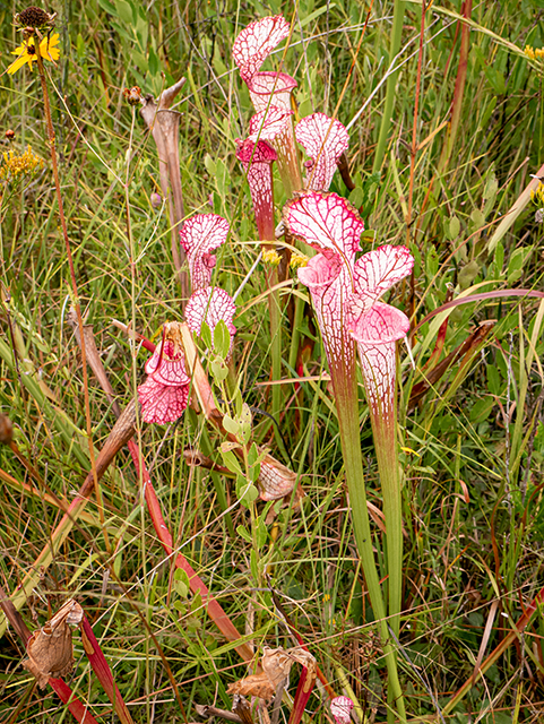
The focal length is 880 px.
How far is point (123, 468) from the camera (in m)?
1.020
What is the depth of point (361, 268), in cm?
70.9
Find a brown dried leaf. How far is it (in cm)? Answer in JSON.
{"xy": [274, 672], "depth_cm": 71.8}
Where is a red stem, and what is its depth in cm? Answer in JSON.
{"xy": [186, 565], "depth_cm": 82.6}
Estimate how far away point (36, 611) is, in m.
0.911
